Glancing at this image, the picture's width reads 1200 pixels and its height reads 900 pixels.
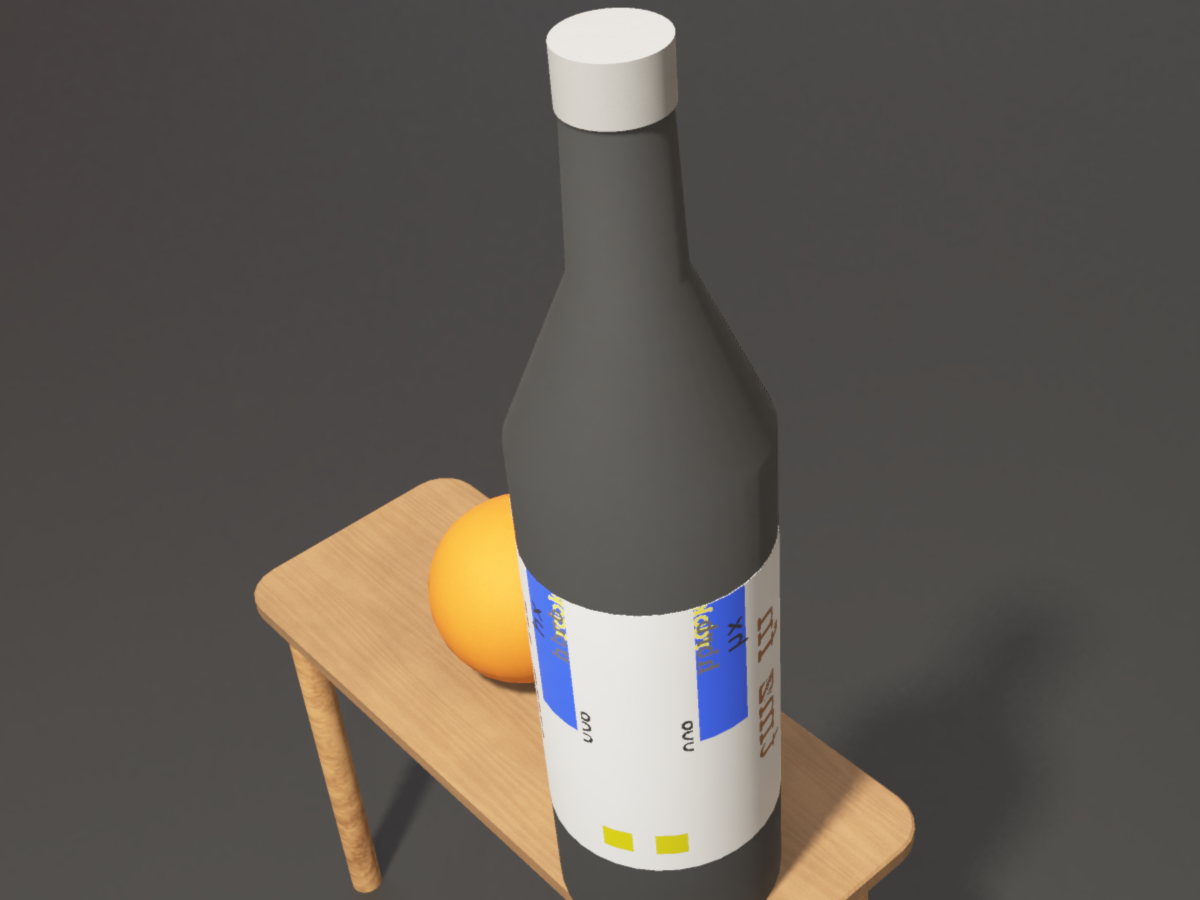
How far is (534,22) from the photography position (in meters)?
1.546

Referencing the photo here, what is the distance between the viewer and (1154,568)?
92.6 centimetres

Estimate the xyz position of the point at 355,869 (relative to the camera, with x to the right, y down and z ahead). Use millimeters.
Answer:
(-114, 196, 784)

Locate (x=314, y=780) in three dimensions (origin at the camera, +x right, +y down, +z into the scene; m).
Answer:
(-0.145, 0.168, 0.850)

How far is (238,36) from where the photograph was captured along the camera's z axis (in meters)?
1.569

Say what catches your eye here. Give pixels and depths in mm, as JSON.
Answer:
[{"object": "bottle", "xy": [645, 510], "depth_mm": 432}]

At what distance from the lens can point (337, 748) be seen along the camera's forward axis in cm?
73.2

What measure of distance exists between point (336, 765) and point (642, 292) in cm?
38.9

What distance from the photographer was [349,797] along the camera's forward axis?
2.469 ft

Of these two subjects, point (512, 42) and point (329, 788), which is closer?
point (329, 788)

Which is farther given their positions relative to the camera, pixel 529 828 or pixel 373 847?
pixel 373 847

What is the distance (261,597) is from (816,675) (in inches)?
12.65

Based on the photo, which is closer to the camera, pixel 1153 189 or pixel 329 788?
pixel 329 788

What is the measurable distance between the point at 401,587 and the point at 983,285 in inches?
23.74

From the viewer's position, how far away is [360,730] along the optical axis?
87.5 centimetres

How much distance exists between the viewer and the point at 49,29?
1614 millimetres

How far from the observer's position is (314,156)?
1.373 metres

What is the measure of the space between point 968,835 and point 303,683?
0.323 metres
